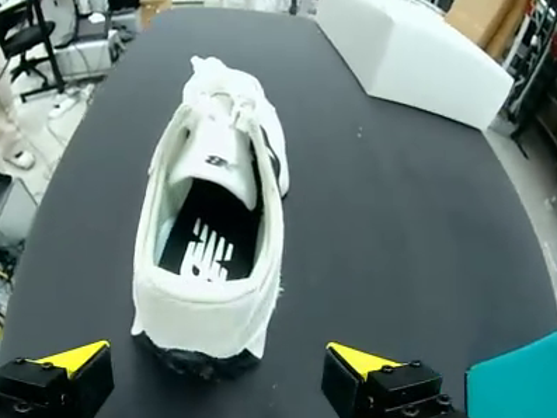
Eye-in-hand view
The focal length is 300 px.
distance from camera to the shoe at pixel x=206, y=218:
20.5 cm
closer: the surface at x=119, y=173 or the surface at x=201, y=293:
The surface at x=201, y=293
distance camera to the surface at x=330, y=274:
24.1 cm
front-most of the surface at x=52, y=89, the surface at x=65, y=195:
The surface at x=65, y=195
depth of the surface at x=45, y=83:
144.2 cm
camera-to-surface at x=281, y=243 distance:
16.1 cm
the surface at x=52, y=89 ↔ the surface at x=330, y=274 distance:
209.9 cm
